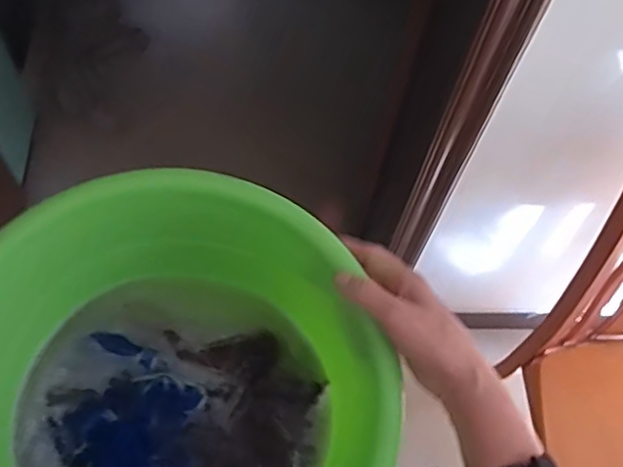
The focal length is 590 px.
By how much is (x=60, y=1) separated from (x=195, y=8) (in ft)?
1.753

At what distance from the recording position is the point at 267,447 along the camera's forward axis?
51.2cm

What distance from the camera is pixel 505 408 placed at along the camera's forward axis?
40.9 cm

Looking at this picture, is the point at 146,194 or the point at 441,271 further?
the point at 441,271

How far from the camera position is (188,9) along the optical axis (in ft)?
7.523

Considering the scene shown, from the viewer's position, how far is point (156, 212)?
53.2 centimetres

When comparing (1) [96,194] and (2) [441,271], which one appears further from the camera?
(2) [441,271]

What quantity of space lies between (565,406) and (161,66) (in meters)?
1.556

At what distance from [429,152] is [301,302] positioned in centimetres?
46.4

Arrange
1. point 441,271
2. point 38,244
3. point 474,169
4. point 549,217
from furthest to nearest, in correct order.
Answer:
1. point 441,271
2. point 549,217
3. point 474,169
4. point 38,244

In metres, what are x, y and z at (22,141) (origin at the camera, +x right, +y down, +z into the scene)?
(-0.788, -0.244, 1.601)

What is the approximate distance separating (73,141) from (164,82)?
0.383 m

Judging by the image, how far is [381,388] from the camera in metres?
0.454

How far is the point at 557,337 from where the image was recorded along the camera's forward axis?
1099mm

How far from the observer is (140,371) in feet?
1.787

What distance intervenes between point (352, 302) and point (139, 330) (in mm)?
231

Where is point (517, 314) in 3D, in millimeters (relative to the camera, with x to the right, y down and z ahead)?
(507, 206, 1479)

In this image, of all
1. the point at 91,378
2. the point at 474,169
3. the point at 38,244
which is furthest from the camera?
the point at 474,169

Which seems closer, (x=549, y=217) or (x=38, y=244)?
(x=38, y=244)

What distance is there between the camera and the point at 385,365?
18.03 inches

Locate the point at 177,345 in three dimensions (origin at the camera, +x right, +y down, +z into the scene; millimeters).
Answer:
(-134, 112, 569)

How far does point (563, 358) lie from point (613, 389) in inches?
3.91

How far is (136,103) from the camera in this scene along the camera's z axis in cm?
187.6
